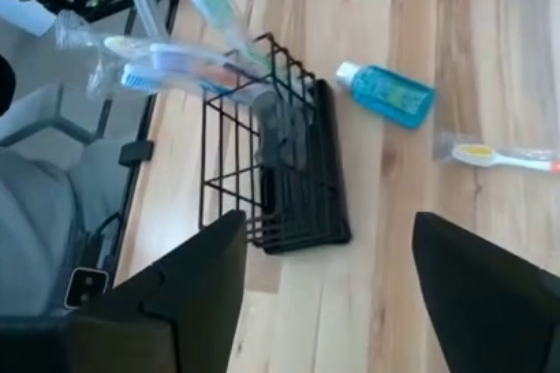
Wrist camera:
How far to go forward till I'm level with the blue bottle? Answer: 0.262 m.
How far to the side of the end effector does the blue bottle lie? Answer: Right by 0.080 m.
